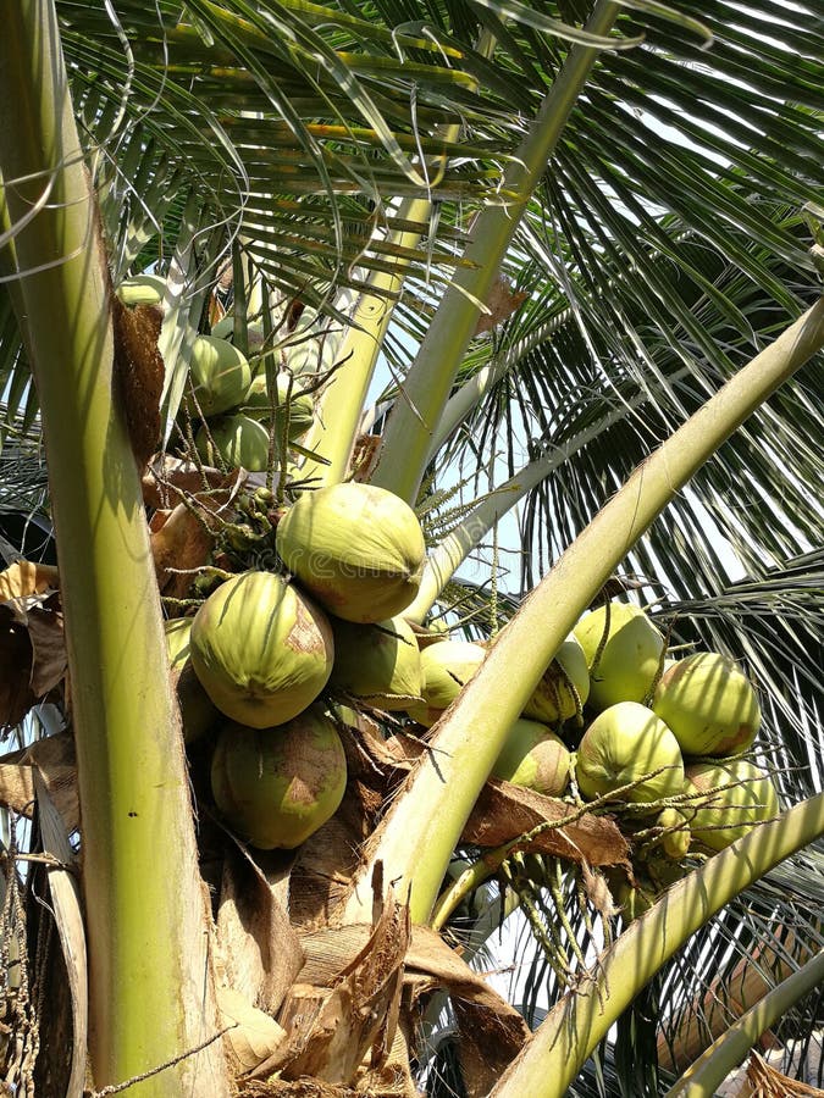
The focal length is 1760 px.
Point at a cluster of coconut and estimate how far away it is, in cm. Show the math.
Pixel: (630, 727)
Endpoints: (425, 650), (773, 786)
Apparent size = √((773 - 425)² + (786 - 650)²) = 374 px
True size ≈ 62.1 cm
Depth = focal length · true size / apparent size = 1760 · 62.1 / 374 = 292.2 cm
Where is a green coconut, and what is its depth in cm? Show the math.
Pixel: (261, 649)
Endpoints: (241, 575), (282, 722)
Apparent size = √((282 - 241)² + (722 - 575)²) = 153 px
True size ≈ 21.0 cm
Depth = focal length · true size / apparent size = 1760 · 21.0 / 153 = 241.6 cm
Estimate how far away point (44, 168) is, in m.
2.06
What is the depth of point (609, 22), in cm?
274.6
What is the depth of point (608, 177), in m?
2.92
